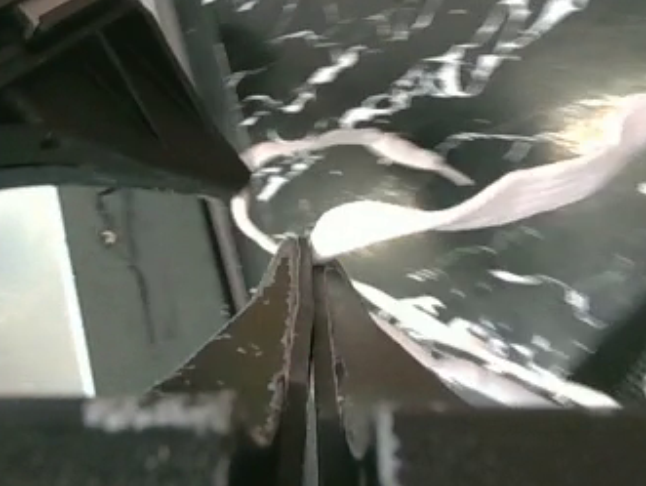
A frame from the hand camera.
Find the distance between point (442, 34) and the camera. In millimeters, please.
It's about 386 mm away.

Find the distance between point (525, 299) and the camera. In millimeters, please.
It's about 356 mm away.

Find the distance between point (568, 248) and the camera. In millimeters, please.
It's about 346 mm away.

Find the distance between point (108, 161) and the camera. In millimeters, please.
It's about 256 mm away.

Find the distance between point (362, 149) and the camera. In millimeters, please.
It's about 408 mm away.

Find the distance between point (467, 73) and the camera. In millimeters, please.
It's about 377 mm away.

